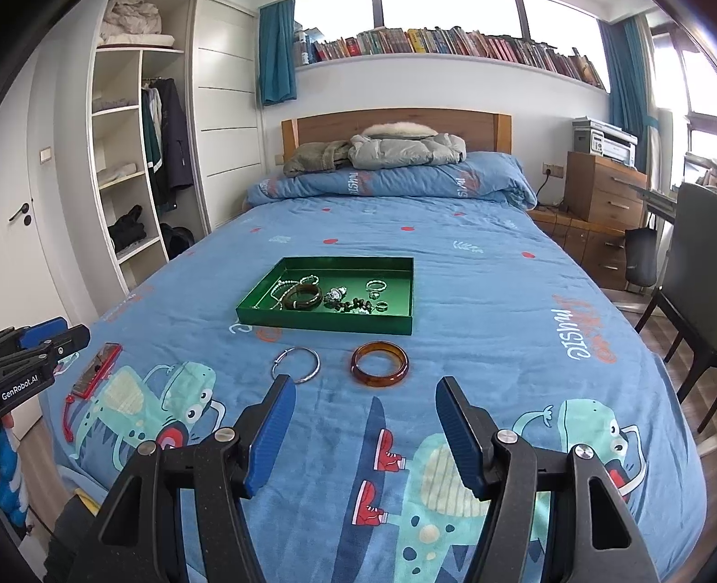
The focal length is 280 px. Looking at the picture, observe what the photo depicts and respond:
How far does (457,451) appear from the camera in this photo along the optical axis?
0.254 feet

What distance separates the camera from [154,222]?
1.173m

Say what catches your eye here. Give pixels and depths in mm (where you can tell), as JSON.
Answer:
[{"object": "amber bangle", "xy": [380, 362]}, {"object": "dark bangle", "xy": [304, 296]}, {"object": "silver bangle", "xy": [296, 365]}, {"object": "red-cased phone", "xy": [97, 369]}, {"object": "green tray", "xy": [323, 323], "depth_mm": 432}]

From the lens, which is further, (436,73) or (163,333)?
(436,73)

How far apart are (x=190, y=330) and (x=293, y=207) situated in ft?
3.054

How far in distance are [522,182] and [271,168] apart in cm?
175.8

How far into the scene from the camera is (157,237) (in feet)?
3.936

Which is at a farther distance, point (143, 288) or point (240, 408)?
point (143, 288)

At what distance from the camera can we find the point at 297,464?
0.248m

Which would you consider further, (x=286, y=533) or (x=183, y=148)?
(x=183, y=148)

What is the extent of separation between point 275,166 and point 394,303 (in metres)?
1.924

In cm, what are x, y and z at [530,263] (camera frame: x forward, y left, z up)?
(62.7, -44.4, 7.8)

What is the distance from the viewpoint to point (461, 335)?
403 mm

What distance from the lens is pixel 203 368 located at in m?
0.377

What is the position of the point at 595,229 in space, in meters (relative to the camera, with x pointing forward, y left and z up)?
(1.218, -1.422, 0.403)

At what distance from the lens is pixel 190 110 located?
45.51 inches

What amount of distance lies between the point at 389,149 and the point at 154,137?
4.206ft

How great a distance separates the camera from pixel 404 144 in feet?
4.205
